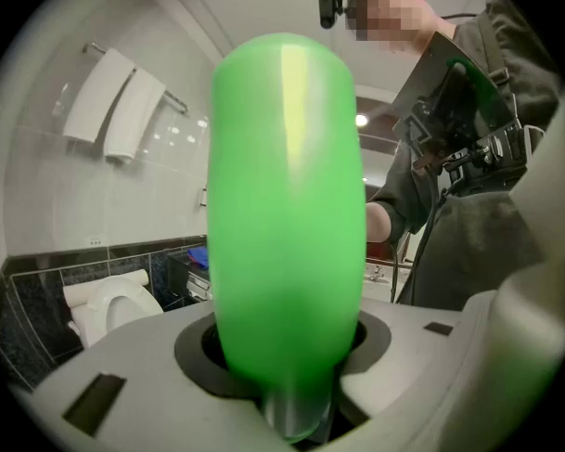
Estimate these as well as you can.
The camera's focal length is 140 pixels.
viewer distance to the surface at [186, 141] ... 65.6 cm
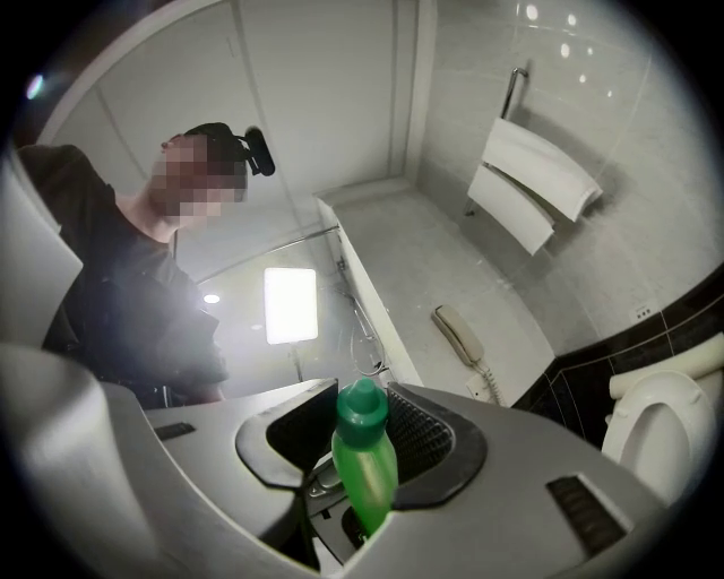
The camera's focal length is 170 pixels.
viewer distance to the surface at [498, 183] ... 44.8 cm
